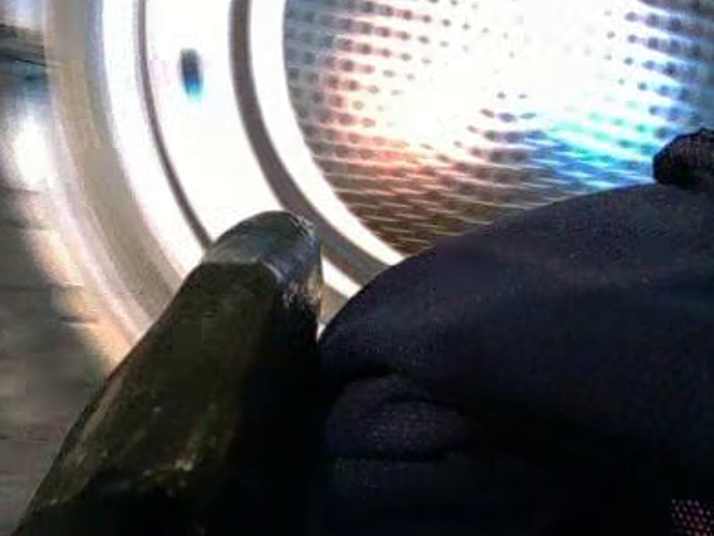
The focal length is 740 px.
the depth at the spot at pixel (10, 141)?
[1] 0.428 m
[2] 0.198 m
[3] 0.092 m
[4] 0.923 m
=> [1] 0.428 m
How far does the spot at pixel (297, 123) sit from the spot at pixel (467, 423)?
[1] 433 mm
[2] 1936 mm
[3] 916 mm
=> [1] 433 mm
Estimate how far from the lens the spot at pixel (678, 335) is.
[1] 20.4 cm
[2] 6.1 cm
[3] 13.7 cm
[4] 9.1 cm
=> [2] 6.1 cm
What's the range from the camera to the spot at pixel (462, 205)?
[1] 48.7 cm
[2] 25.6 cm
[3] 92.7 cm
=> [1] 48.7 cm
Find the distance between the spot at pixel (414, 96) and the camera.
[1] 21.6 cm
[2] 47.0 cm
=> [2] 47.0 cm
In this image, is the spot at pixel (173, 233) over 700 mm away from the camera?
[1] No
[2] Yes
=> [1] No
